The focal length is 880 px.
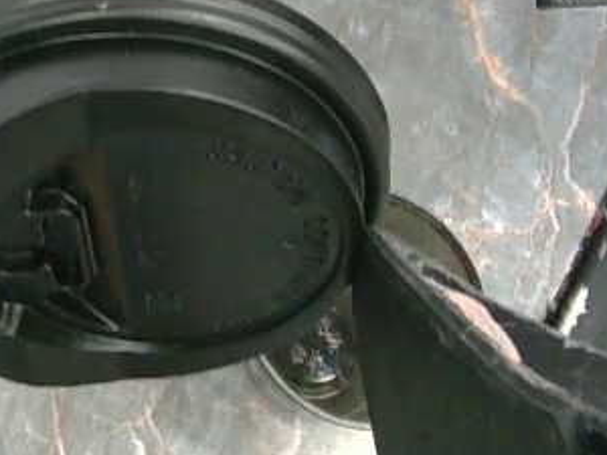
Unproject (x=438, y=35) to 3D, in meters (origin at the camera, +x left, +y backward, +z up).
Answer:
(-0.071, -0.485, 0.104)

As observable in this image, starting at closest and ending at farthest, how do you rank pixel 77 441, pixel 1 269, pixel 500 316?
pixel 500 316 < pixel 1 269 < pixel 77 441

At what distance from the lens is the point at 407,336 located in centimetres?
12.1

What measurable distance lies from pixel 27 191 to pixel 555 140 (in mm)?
395

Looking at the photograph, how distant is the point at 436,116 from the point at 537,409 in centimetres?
39.3

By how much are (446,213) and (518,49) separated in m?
0.11

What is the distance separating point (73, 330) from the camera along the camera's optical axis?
0.15 m

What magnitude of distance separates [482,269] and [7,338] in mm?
331

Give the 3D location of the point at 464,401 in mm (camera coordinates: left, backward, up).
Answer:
(-17, -102, -19)

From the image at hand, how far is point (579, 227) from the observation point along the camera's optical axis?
0.47 meters

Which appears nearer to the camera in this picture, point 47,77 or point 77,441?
point 47,77

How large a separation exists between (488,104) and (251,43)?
374mm

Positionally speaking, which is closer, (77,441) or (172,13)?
(172,13)

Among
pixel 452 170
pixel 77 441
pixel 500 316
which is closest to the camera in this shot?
pixel 500 316

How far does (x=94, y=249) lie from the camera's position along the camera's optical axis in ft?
0.44

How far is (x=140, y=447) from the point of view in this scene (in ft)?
1.27

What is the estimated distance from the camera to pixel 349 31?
474 mm

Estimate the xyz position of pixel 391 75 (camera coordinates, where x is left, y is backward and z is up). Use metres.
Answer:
(-0.045, -0.471, 0.080)

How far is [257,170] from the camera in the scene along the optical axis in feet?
0.42

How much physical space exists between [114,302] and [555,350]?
7.3cm

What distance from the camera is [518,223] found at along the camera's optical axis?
46.0 cm

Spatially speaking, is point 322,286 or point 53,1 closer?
point 53,1

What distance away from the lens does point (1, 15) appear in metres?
0.11
